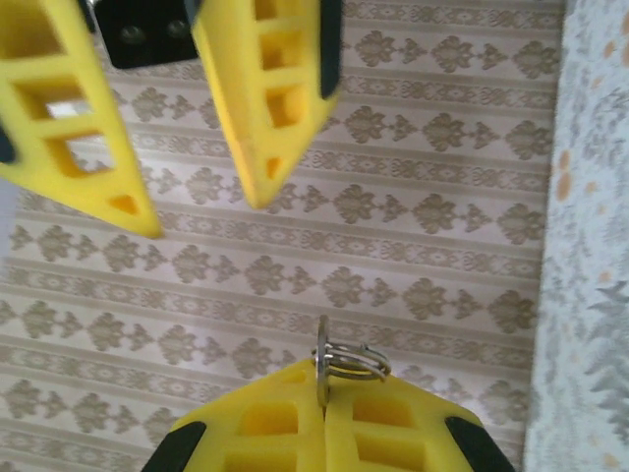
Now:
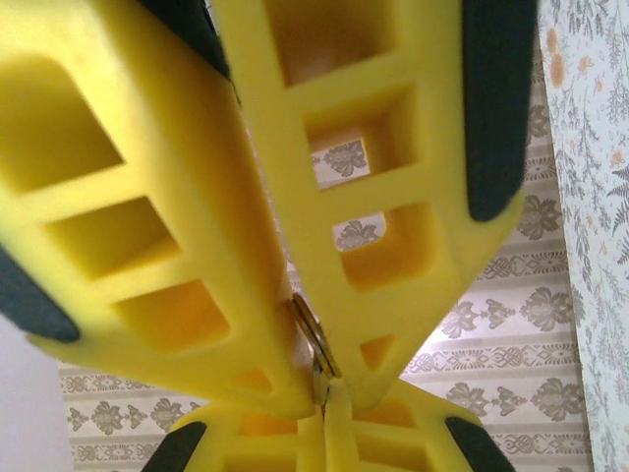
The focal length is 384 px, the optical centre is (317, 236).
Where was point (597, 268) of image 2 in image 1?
[562, 375]
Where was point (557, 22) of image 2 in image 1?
[573, 146]
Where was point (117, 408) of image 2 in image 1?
[38, 391]
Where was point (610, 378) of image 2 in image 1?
out of view
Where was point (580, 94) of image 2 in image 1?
[581, 213]
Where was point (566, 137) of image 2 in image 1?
[559, 246]
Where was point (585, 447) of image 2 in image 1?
out of view
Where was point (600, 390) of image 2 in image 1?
out of view
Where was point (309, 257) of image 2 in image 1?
moved
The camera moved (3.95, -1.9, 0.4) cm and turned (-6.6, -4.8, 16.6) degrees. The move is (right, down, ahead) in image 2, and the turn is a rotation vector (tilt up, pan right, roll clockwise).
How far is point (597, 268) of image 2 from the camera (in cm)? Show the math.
In image 1: (562, 375)
Lens distortion: small
With the camera's turn undone = (562, 375) rotated by (6.6, 4.8, -16.6) degrees = (628, 252)
Parallax in x = 628 - 597 = 31 px
Pixels from centre = 628 - 317 = 311 px
Depth = (focal length * move right - pixels from centre * move ahead) / parallax = (384 * 3.95 - 311 * 0.4) / 31 = (1516.8 - 124.4) / 31 = 1392.4 / 31 = 44.9 cm
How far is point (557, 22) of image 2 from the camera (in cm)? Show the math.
In image 1: (573, 146)
Lens distortion: small
With the camera's turn undone = (573, 146) rotated by (6.6, 4.8, -16.6) degrees = (588, 8)
Parallax in x = 588 - 557 = 31 px
Pixels from centre = 588 - 317 = 271 px
Depth = (focal length * move right - pixels from centre * move ahead) / parallax = (384 * 3.95 - 271 * 0.4) / 31 = (1516.8 - 108.4) / 31 = 1408.4 / 31 = 45.4 cm
